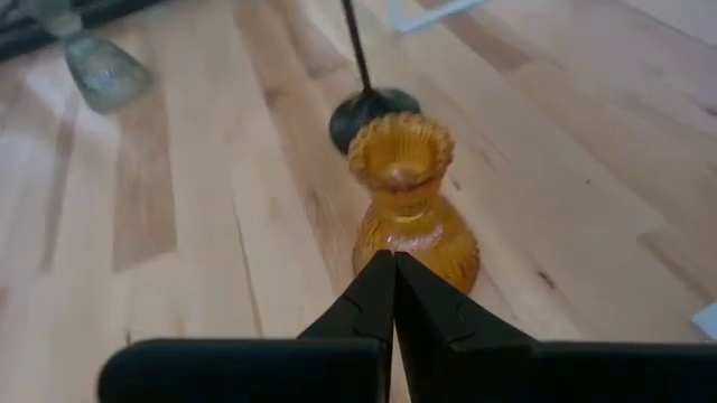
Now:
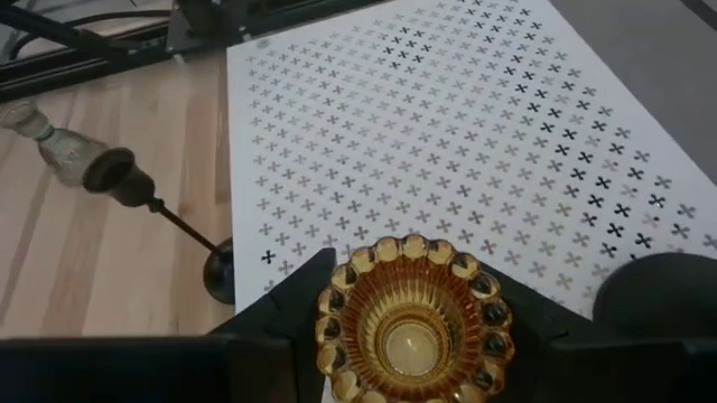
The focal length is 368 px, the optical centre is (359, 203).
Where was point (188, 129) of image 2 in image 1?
[246, 34]
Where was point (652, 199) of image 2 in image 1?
out of view
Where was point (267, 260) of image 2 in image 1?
out of view
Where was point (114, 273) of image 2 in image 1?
[201, 172]
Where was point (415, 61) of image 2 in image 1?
out of view
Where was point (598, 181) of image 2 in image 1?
out of view
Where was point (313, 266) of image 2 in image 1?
on the gripper
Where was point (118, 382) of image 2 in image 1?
on the gripper
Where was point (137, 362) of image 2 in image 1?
on the gripper
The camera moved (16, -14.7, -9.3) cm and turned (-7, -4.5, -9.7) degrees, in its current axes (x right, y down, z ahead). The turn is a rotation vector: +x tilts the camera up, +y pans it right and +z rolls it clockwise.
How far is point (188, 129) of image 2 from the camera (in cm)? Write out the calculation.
Match in image 1: (246, 34)
Lens distortion: small
With the camera's turn undone = (246, 34) rotated by (7, 4.5, 9.7) degrees = (305, -36)
Shift in y = -36 - 129 = -165 px
Pixels from centre = -36 - 203 = -239 px
Depth = (focal length * move down - pixels from centre * move ahead) / shift = (368 * (-14.7) - (-239) * (-9.3)) / (-165) = (-5409.6 - 2222.7) / (-165) = -7632.3 / (-165) = 46.3 cm
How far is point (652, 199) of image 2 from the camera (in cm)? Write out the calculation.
Match in image 1: out of view, so can't triangulate
Estimated depth: about 15.9 cm
